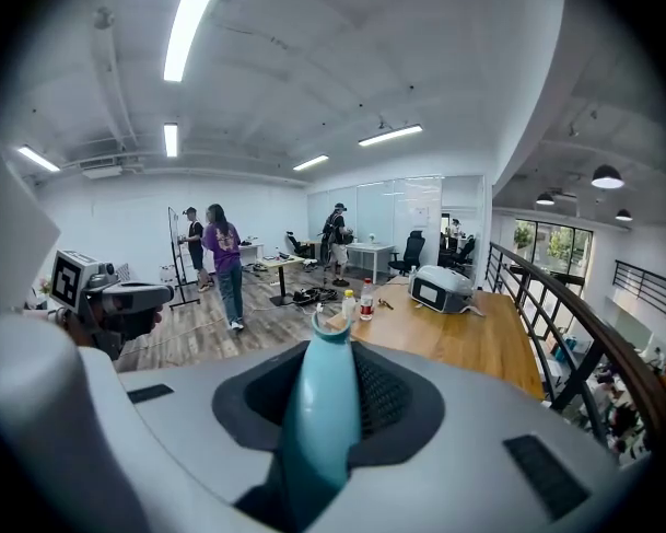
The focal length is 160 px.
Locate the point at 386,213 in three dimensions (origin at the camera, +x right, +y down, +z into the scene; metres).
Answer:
(1.370, -1.340, 3.993)

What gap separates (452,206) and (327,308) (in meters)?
4.12

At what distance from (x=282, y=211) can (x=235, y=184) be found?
1.76 m

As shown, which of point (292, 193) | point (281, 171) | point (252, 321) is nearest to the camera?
point (252, 321)

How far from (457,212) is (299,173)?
5.17 meters

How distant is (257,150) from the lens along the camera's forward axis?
4096 millimetres

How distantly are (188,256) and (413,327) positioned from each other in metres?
4.99

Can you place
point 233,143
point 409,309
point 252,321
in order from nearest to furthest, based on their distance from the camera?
point 409,309
point 252,321
point 233,143

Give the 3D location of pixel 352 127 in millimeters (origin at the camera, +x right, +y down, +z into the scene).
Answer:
(479, -3404, 3304)

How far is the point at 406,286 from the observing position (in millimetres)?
1312

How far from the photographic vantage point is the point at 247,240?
15.133ft

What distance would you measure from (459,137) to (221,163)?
5.75 meters

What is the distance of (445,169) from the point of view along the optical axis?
9.224 ft

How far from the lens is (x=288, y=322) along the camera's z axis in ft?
7.16

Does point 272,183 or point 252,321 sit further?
point 272,183

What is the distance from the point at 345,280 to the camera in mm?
3755

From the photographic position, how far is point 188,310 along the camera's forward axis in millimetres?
2298

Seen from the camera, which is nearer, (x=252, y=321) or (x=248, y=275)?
(x=252, y=321)

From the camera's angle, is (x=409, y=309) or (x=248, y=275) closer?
(x=409, y=309)

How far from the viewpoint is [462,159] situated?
250.5 centimetres

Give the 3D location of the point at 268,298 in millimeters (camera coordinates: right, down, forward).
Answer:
(-1196, 593, 2938)

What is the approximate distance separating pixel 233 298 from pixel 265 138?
4376 millimetres

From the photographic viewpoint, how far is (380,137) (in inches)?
98.21
